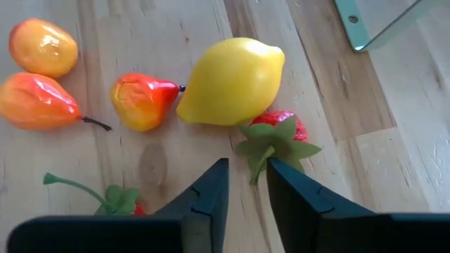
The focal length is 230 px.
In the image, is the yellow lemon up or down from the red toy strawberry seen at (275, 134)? Up.
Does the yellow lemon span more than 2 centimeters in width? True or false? True.
